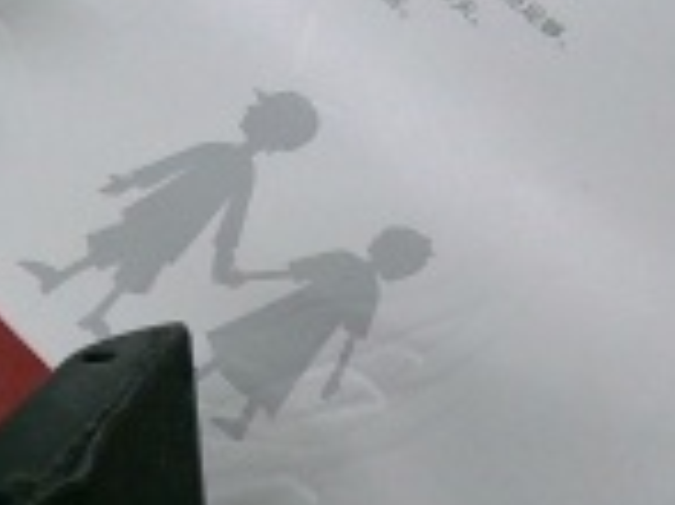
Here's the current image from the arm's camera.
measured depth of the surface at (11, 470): 0.069 meters
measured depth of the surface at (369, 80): 0.126 meters
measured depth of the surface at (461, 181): 0.120 meters
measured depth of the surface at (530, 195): 0.119 meters
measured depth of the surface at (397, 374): 0.107 meters
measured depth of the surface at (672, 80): 0.128 meters
